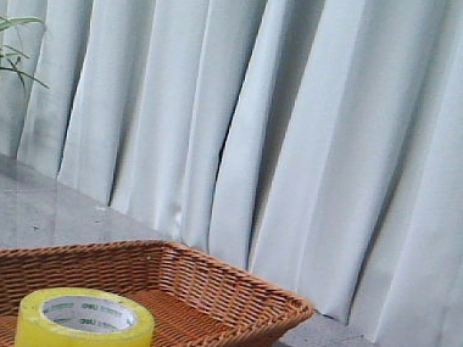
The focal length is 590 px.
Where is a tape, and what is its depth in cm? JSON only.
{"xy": [90, 317], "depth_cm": 53.1}
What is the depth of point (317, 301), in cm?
80.3
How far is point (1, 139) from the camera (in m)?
1.370
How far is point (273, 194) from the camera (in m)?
0.834
